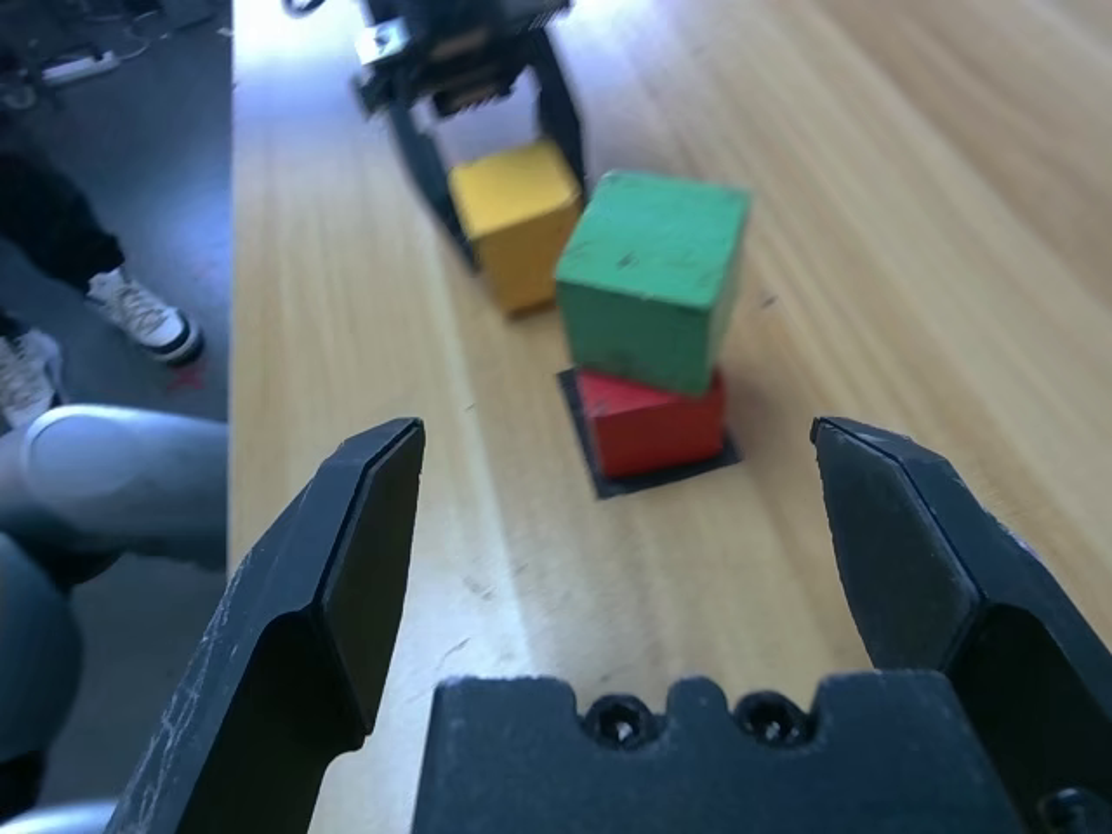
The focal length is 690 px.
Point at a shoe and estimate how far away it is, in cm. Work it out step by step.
Location: (157, 325)
Opposite edges: (96, 276), (194, 356)
Apparent size = √((194 - 96)² + (356 - 276)²) = 127 px
True size ≈ 25.6 cm
Distance from the camera = focal length · true size / apparent size = 690 · 25.6 / 127 = 139.1 cm
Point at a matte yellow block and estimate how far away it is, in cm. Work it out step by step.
Location: (518, 204)
Opposite edges: (502, 153), (551, 300)
Apparent size = √((551 - 502)² + (300 - 153)²) = 155 px
True size ≈ 5.8 cm
Distance from the camera = focal length · true size / apparent size = 690 · 5.8 / 155 = 25.8 cm
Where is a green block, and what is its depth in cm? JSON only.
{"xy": [647, 270], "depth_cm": 16.9}
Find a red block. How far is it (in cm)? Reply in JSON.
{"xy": [647, 430], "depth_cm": 20.8}
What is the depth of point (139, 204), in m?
1.665
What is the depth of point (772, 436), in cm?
22.9
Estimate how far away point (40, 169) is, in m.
1.230
